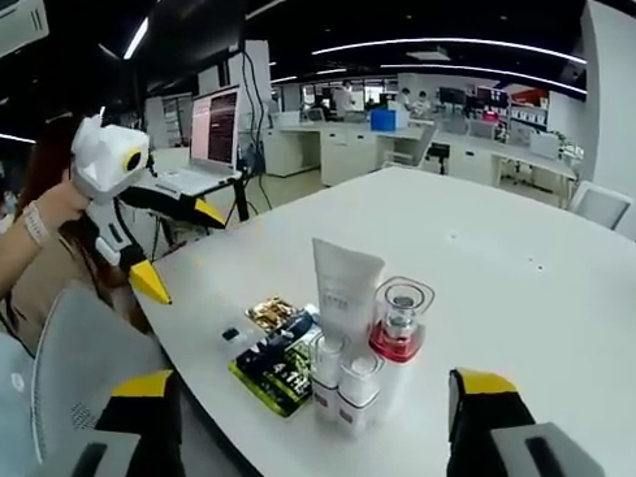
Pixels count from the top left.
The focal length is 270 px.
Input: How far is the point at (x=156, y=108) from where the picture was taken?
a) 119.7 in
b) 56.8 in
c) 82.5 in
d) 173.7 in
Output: d
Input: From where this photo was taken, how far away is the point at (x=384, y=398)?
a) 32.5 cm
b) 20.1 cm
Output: b
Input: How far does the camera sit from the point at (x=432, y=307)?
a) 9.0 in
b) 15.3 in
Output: b
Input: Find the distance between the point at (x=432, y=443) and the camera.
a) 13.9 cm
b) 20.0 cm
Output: b
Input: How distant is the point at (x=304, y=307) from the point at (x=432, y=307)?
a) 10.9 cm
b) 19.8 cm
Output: b
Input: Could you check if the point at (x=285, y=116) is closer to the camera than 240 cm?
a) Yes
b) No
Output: b
